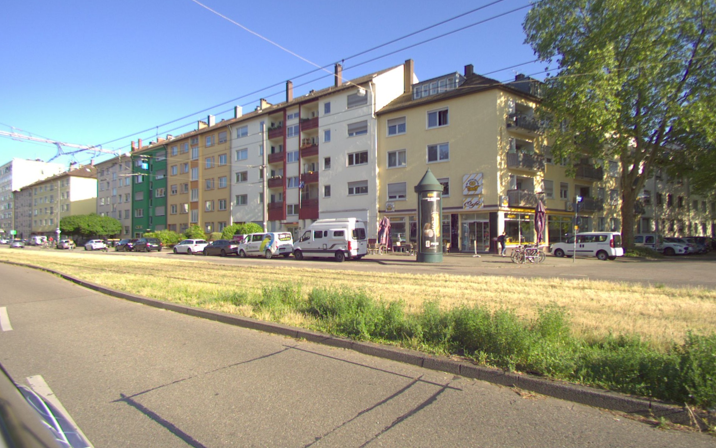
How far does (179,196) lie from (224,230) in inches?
676

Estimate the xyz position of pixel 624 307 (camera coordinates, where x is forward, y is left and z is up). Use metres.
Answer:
(6.95, -4.81, -1.47)

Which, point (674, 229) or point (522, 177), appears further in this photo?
point (674, 229)

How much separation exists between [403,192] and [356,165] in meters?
7.60

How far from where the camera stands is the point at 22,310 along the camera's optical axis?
27.0 feet

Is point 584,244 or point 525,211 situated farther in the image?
point 525,211

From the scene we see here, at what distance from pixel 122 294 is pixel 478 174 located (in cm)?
2564

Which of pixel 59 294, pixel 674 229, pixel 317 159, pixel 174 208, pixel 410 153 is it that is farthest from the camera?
pixel 174 208

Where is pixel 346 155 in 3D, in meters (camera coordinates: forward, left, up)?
(37.15, 1.12, 6.39)

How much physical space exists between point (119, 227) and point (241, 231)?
1471 inches

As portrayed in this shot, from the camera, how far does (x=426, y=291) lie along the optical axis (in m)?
9.42

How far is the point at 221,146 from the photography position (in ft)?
164

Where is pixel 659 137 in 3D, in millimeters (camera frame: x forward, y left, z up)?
(28052, -21930, 6120)

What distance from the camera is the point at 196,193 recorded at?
53.2 meters

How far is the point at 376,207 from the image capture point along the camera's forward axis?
3488 centimetres

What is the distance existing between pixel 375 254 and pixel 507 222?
38.7 feet

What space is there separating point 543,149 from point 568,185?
469 centimetres

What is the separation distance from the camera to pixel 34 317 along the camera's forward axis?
7399mm

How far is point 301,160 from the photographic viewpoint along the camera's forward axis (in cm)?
4113

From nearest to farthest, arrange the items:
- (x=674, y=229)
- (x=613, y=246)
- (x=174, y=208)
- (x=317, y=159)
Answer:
(x=613, y=246)
(x=317, y=159)
(x=674, y=229)
(x=174, y=208)

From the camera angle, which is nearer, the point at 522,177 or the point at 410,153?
the point at 522,177

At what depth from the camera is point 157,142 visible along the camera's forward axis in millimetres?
71724

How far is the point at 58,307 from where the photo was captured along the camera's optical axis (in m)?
8.55
